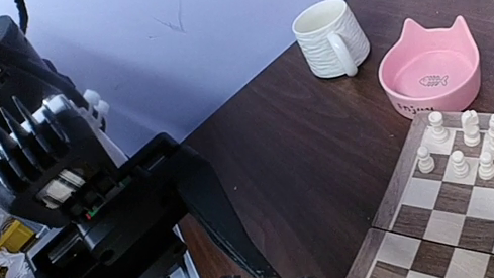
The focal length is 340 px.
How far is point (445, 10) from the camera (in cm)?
47.8
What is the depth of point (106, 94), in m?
0.596
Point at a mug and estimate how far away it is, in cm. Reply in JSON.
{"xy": [333, 42], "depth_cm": 44.5}
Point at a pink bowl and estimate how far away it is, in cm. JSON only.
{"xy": [430, 72], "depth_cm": 39.8}
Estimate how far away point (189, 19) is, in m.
0.622
